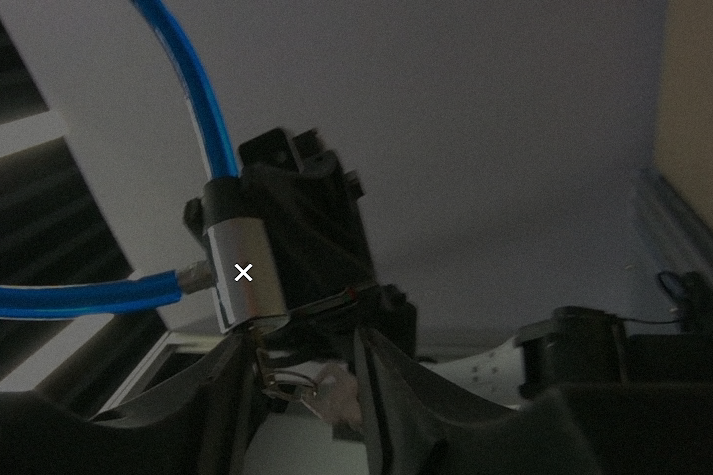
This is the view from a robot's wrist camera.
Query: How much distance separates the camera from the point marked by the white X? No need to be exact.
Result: 6in
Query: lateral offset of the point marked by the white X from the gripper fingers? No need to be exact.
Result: left by 1in
